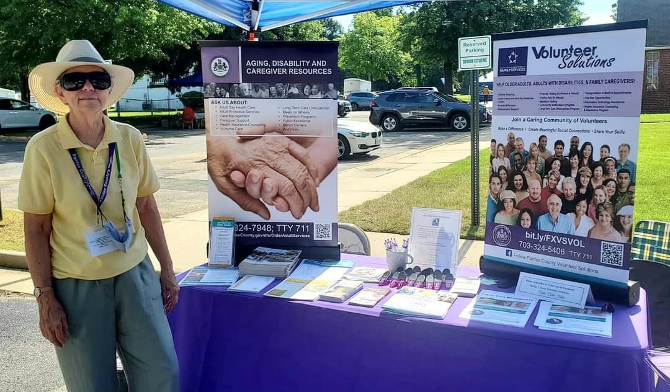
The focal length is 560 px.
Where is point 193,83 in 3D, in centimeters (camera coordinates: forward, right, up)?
(2853, -717, 572)

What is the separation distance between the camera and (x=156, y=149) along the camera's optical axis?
1834cm

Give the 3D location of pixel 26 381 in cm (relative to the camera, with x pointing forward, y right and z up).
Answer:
(381, -209, -126)

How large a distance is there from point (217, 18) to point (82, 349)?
10.7 ft

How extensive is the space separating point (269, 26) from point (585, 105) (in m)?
3.27

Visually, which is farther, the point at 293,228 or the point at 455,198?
the point at 455,198

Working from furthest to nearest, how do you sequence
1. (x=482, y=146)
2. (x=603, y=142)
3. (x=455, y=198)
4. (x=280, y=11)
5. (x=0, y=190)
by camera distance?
(x=482, y=146), (x=0, y=190), (x=455, y=198), (x=280, y=11), (x=603, y=142)

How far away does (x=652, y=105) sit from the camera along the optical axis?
2722 cm

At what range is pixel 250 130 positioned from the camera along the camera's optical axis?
11.0ft

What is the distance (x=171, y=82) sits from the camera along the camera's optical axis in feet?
97.1

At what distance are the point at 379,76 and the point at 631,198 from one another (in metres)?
54.8

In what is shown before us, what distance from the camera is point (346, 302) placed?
9.14 feet

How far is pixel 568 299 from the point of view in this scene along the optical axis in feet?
8.83

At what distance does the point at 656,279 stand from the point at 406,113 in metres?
18.0

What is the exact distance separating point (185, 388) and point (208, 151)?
1.37 meters

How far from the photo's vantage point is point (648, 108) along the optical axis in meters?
27.4

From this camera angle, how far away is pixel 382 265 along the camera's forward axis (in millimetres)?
3441

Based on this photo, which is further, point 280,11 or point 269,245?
point 280,11

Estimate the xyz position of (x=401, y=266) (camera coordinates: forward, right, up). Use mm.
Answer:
(3135, 372, -393)

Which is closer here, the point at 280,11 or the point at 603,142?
the point at 603,142

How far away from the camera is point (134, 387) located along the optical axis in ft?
7.99

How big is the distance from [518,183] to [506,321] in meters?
0.75

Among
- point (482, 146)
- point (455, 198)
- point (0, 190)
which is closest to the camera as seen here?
point (455, 198)
